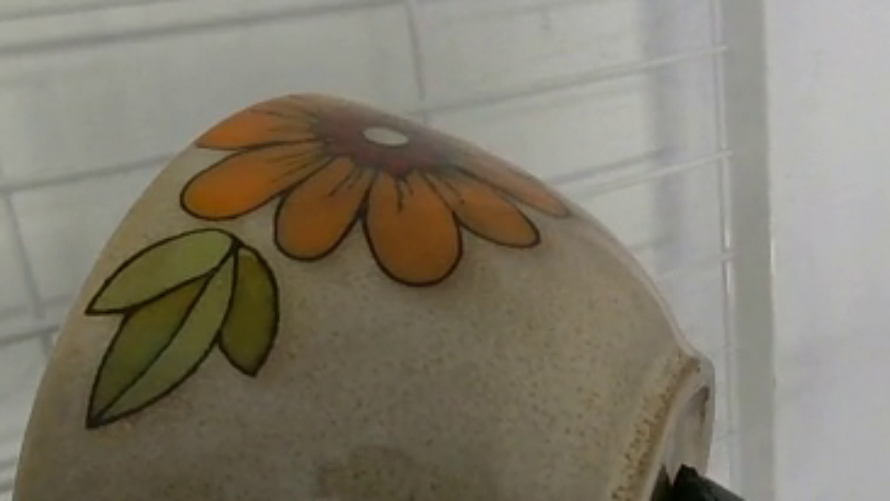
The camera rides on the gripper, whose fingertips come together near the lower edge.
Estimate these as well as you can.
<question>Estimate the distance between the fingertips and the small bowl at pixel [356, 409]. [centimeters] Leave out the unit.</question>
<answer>5</answer>
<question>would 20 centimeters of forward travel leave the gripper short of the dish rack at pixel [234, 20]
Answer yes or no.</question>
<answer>No</answer>
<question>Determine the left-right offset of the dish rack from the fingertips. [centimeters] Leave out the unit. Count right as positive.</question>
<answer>-4</answer>
